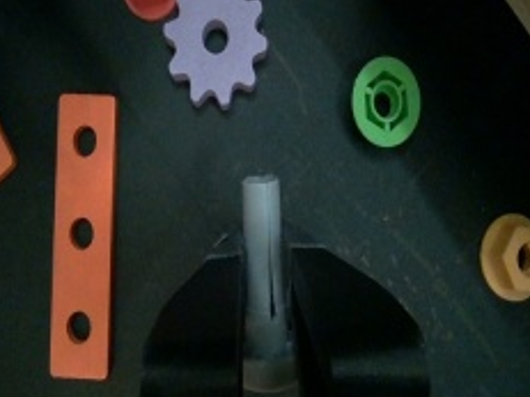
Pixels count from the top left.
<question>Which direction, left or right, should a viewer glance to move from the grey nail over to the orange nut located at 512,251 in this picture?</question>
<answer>right</answer>
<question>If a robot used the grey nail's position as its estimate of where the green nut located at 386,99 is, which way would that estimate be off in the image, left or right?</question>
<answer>left</answer>
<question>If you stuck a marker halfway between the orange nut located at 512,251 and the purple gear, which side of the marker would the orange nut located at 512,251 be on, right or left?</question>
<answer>right</answer>
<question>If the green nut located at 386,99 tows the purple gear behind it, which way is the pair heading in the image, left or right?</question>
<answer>right</answer>
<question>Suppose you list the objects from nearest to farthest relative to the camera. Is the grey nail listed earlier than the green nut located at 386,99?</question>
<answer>yes</answer>
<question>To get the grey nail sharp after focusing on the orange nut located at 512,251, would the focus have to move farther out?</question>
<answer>no</answer>
